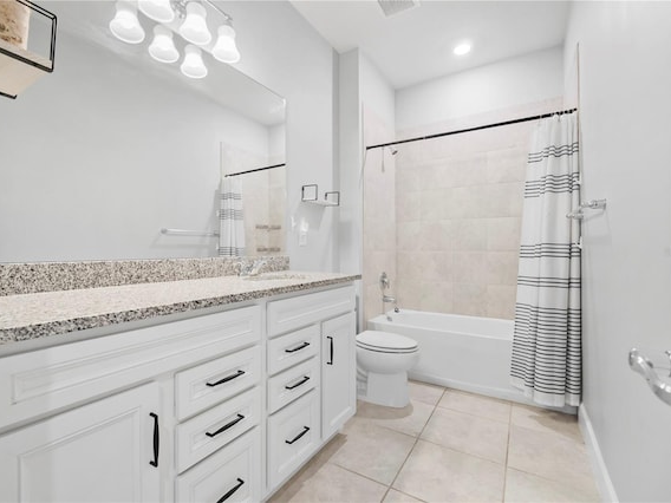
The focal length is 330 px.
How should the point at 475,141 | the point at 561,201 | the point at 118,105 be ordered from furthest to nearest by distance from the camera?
the point at 475,141
the point at 561,201
the point at 118,105

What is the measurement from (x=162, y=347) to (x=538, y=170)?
2346 millimetres

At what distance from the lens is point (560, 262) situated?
2.03 meters

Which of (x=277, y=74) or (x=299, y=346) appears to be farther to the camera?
(x=277, y=74)

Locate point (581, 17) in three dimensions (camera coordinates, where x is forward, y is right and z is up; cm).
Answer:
(181, 133, 127)

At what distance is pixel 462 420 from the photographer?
203 centimetres

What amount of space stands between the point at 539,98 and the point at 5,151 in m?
3.33

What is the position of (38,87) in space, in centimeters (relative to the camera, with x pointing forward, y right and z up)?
(108, -99, 54)

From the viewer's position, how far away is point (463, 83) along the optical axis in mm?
3017

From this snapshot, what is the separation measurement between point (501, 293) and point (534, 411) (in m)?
0.97

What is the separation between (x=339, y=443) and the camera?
69.8 inches

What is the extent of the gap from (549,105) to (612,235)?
6.32 ft

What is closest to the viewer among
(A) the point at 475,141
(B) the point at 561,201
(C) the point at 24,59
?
(C) the point at 24,59

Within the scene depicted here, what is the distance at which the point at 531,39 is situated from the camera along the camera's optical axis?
8.42 feet

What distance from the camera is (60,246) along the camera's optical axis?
113 centimetres

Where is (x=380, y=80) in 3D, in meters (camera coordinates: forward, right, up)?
(3.05, 0.41, 1.57)

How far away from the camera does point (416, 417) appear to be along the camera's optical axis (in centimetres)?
206

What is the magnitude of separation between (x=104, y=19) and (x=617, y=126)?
197 cm

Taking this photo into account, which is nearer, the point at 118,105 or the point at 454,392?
the point at 118,105

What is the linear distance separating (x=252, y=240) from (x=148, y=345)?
3.68 ft

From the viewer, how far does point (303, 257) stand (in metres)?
2.30

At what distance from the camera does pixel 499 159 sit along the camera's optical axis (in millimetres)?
2870
